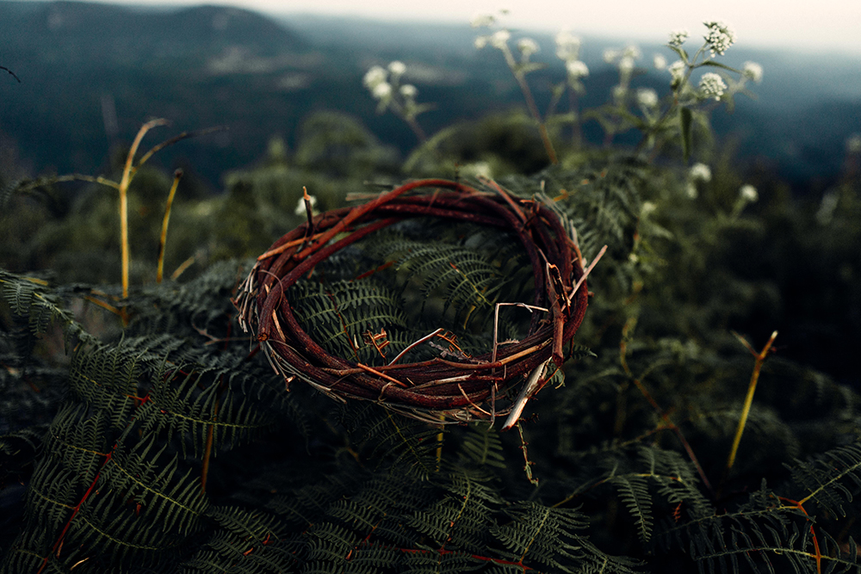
What's the depth of the slender weed stem at (125, 195) in this frame in cm?
Approximately 48.2 centimeters
Measure the width of the slender weed stem at (125, 195) from the image. [cm]
Approximately 0.7 centimeters
